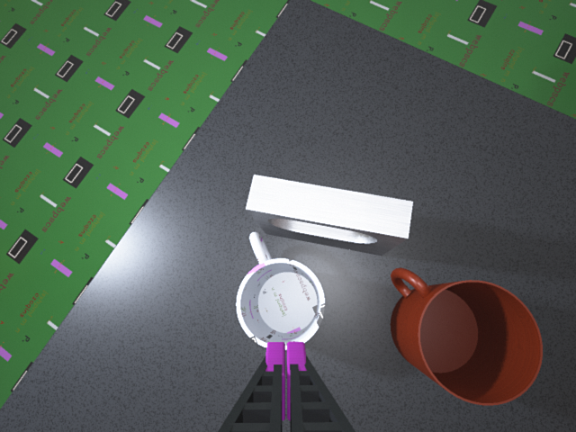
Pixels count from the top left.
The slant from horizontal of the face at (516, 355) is 90 degrees.
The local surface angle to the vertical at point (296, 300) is 90 degrees.
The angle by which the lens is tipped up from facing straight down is 14 degrees.
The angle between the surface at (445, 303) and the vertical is 90 degrees.
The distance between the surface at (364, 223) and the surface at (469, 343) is 0.194 meters.
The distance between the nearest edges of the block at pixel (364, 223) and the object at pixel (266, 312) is 0.007 meters.
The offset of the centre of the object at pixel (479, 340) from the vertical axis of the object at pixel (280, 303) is 0.160 meters.
